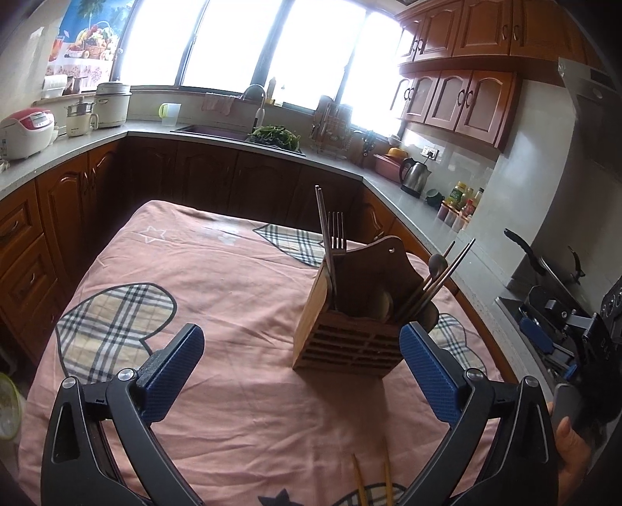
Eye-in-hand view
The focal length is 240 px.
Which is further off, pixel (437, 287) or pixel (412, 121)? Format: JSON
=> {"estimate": "pixel (412, 121)"}
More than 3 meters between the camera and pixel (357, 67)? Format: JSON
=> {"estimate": false}
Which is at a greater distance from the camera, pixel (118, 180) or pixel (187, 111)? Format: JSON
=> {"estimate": "pixel (187, 111)"}
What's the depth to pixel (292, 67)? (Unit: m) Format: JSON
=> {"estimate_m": 1.47}
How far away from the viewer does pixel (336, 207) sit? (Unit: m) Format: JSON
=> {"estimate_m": 1.38}
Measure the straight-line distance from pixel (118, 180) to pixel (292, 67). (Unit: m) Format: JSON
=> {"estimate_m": 1.51}
